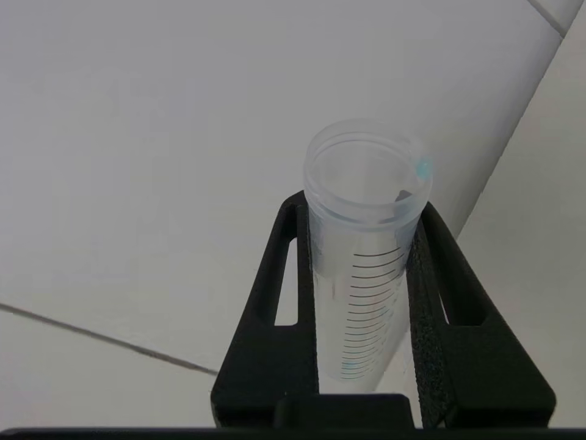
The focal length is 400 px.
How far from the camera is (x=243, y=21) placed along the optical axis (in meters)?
0.277

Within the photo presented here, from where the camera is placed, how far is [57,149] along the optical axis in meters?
0.261

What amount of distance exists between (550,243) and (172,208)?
0.898 ft

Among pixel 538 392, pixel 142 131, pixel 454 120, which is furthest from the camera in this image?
pixel 454 120

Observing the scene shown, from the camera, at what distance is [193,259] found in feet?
0.970

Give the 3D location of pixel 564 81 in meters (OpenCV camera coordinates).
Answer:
(0.235, -0.119, 0.320)

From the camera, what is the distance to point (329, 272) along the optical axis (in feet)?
0.389

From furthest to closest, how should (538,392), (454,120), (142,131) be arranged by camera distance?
(454,120) > (142,131) > (538,392)

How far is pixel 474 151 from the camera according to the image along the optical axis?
1.135 feet

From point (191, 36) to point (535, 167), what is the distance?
0.943 ft

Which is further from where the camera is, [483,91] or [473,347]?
[483,91]

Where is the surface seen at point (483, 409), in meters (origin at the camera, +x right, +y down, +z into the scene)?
(0.030, 0.030, 0.060)

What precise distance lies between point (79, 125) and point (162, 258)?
0.335 feet

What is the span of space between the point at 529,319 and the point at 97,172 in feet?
1.017

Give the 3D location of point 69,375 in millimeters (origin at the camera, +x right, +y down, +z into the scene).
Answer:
(-157, 109, 288)

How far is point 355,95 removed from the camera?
0.306 meters

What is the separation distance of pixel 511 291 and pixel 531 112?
0.172 m

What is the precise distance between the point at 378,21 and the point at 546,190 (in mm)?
187

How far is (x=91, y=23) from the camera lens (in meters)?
0.256

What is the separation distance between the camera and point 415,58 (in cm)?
31.4

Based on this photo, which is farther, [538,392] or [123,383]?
[123,383]

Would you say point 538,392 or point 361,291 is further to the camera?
point 361,291

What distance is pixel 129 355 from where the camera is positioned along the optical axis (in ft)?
0.974
